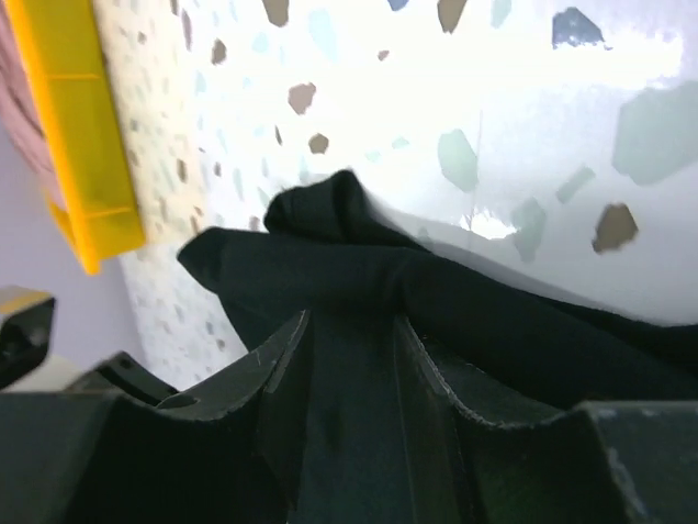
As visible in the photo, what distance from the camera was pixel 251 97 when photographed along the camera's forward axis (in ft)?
0.684

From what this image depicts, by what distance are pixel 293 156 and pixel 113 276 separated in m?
0.576

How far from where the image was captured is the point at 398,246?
15.0 centimetres

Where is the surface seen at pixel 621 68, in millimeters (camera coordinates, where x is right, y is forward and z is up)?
(56, 88, 40)

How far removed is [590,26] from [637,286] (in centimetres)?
5.7

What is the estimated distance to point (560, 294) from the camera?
0.112 m

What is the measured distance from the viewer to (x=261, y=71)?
0.195m

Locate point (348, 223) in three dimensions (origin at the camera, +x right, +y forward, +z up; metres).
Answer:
(0.000, 0.165, 0.015)

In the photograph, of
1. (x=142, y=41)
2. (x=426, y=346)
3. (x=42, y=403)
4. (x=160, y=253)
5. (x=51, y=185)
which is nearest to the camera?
(x=42, y=403)

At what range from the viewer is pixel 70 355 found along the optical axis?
2.170 ft

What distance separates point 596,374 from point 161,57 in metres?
0.306

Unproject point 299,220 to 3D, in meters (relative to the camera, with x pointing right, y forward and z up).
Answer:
(-0.021, 0.185, 0.018)

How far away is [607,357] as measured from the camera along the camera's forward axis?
10.1 cm

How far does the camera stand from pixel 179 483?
0.046m

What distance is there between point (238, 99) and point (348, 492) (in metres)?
0.202

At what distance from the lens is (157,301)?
0.510m

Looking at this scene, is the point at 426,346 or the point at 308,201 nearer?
the point at 426,346

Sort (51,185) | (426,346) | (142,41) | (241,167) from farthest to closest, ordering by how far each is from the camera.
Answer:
(51,185)
(142,41)
(241,167)
(426,346)

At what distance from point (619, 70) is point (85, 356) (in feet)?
2.538

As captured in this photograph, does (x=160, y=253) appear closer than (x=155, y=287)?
Yes

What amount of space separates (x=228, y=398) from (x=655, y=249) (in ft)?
0.304

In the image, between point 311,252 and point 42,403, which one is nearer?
point 42,403

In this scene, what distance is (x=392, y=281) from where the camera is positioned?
14.3cm
